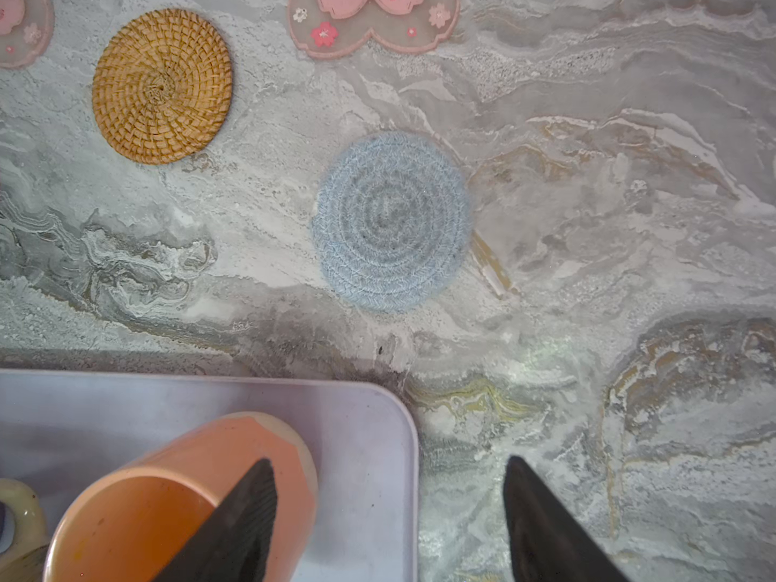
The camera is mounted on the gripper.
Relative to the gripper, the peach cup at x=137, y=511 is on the left.
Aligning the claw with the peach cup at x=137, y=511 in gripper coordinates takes 0.125 m to the left and 0.093 m down.
